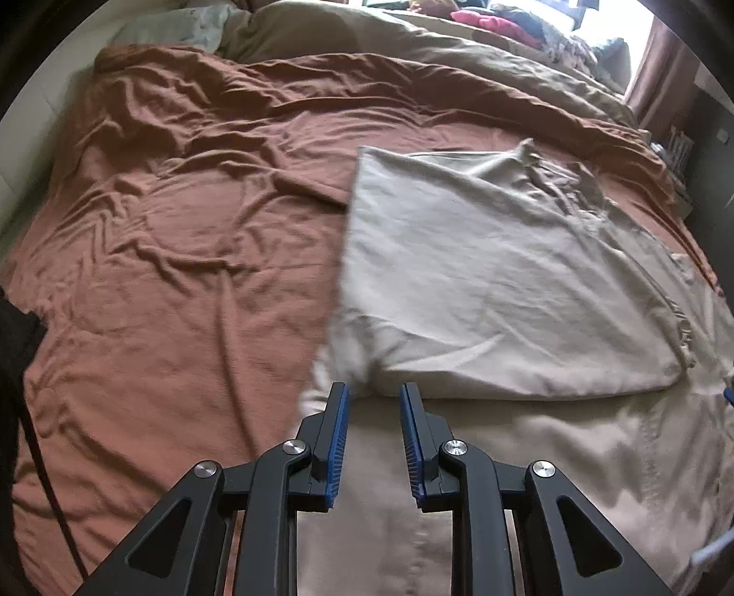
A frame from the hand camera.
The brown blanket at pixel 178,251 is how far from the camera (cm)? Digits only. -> 24.7
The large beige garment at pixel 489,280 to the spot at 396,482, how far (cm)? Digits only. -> 17.9
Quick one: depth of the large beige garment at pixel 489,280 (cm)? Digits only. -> 24.0
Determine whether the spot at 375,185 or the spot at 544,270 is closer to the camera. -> spot at 544,270
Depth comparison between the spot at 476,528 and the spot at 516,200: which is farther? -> spot at 516,200
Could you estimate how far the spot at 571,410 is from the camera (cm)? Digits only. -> 17.6
